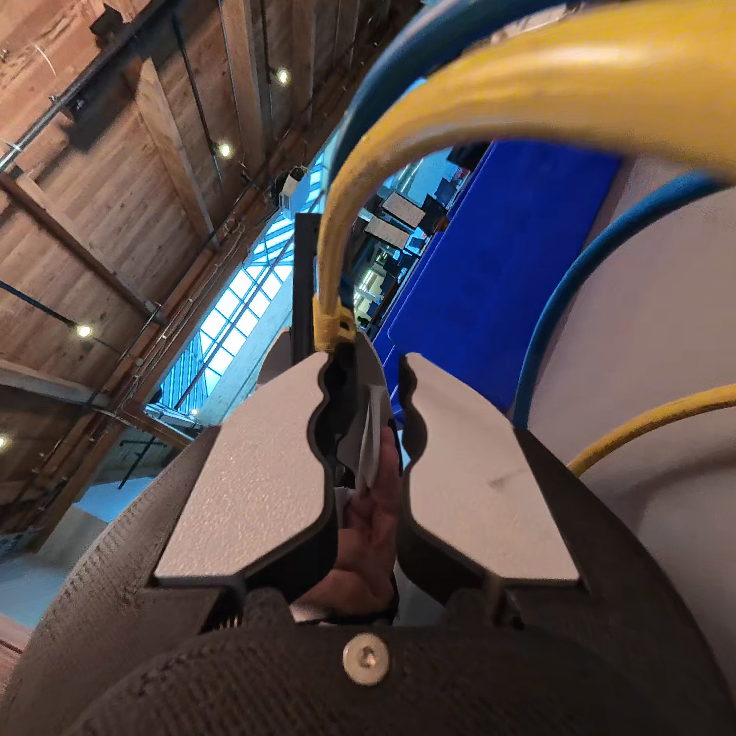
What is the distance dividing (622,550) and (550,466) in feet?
0.067

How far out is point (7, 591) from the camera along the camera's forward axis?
3691mm

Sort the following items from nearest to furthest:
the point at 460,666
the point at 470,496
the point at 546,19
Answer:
the point at 460,666 < the point at 470,496 < the point at 546,19

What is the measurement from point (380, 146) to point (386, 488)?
168 millimetres

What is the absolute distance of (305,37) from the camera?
4.933 metres

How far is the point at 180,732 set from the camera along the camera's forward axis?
4.2cm

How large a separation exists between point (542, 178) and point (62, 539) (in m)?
6.060

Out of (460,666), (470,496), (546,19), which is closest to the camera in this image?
(460,666)

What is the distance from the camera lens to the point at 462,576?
2.56 inches

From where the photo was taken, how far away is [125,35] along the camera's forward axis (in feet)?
8.398

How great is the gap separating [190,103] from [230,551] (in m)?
5.077

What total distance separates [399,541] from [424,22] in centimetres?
8.4

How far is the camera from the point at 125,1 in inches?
102.05

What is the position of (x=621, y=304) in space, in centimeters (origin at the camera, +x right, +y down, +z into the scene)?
(14.2, -3.4, 22.3)

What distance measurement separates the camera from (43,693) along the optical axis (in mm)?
48

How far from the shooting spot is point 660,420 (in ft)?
0.455

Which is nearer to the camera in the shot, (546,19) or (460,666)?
(460,666)

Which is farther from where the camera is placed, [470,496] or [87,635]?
[470,496]

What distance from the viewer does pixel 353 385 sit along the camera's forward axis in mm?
169

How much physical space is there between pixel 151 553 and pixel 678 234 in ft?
0.876

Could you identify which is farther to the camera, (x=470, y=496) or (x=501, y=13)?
(x=470, y=496)

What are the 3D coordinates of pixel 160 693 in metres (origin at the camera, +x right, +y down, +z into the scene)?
(-0.024, 0.039, 0.045)

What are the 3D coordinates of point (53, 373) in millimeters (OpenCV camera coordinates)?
(-3303, 87, 4179)
